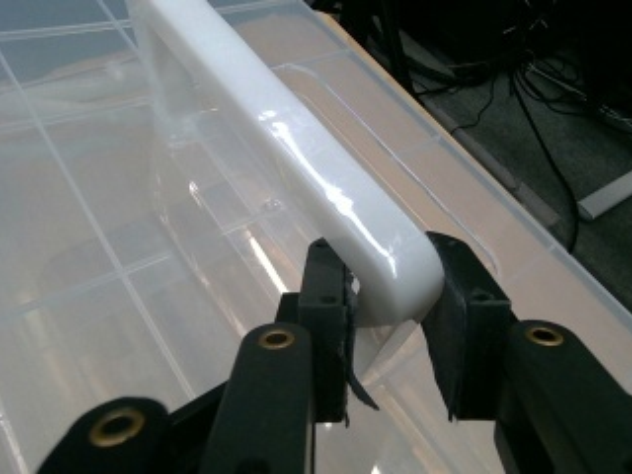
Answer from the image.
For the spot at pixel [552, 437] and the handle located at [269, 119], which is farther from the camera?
The handle located at [269, 119]
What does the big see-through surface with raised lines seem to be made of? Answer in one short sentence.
It seems to be made of clear plastic.
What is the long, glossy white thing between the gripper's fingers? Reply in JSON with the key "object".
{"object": "handle"}
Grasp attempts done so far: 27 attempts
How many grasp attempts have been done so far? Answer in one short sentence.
So far, 27 grasp attempts have been done.
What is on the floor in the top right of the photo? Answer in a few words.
Dark cables on grey carpet
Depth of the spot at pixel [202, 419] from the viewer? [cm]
6.8 cm
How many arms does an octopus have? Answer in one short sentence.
An octopus has eight arms.
